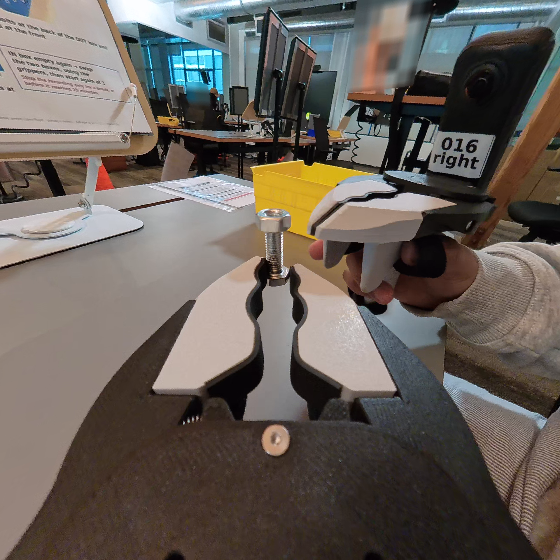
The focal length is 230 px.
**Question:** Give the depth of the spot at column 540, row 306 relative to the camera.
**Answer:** The distance from the camera to the spot at column 540, row 306 comes out to 21.6 centimetres.

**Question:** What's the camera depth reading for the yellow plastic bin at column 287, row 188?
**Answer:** From where the picture was taken, the yellow plastic bin at column 287, row 188 is about 41.0 centimetres away.

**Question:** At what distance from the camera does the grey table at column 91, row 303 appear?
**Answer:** The grey table at column 91, row 303 has a depth from the camera of 25.5 centimetres.

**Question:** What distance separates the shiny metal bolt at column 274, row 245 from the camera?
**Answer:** The shiny metal bolt at column 274, row 245 sits 12.7 centimetres from the camera.

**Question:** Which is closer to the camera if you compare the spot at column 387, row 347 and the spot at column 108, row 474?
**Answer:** The nearer to the camera, of the spot at column 387, row 347 and the spot at column 108, row 474, is the spot at column 108, row 474.

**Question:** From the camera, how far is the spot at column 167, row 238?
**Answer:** The distance from the camera to the spot at column 167, row 238 is 39.8 centimetres.

